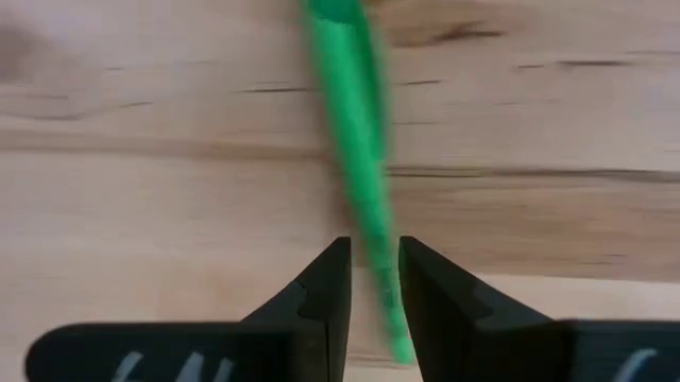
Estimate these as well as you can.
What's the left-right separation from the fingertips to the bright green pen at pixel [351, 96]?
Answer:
left 0.4 inches
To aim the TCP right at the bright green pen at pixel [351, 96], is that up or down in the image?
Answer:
up
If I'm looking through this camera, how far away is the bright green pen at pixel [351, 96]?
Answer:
3.7 inches
